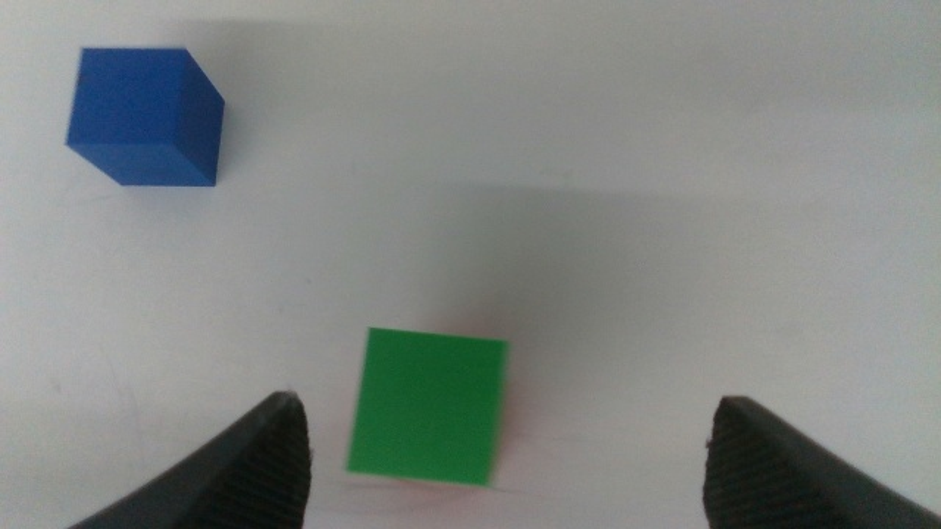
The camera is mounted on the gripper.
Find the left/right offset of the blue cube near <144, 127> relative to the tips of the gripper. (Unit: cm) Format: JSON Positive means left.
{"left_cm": 15.9}

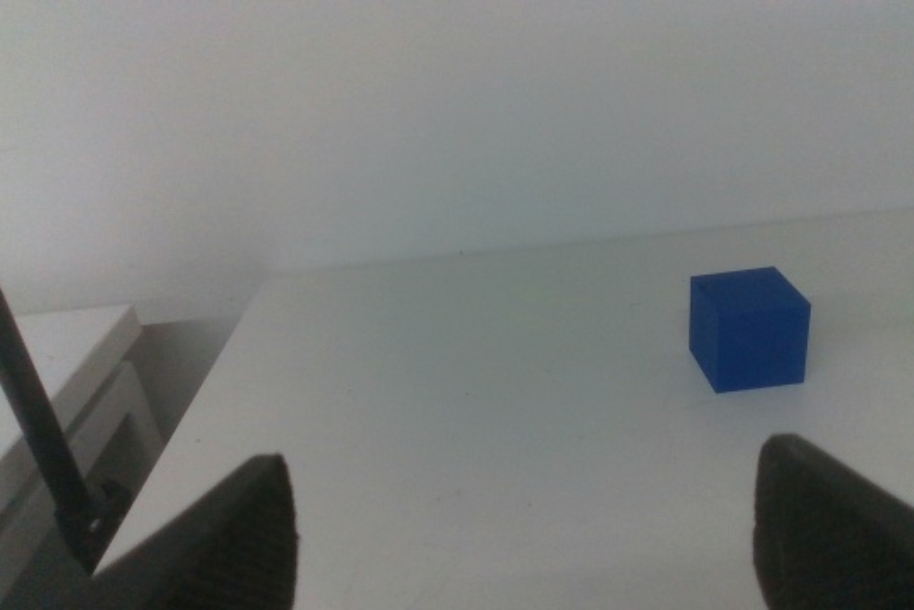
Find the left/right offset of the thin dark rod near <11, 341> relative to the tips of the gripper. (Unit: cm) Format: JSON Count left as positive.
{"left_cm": 27.5}

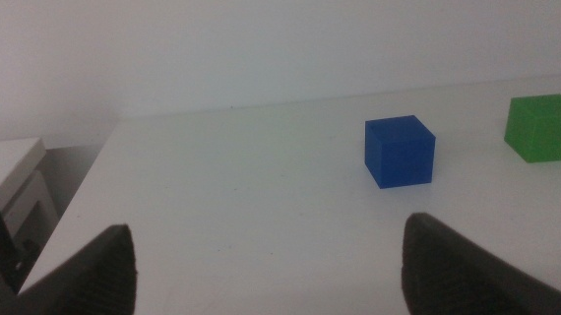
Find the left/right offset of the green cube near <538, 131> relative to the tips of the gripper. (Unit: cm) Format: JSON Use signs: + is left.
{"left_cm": -27.4}

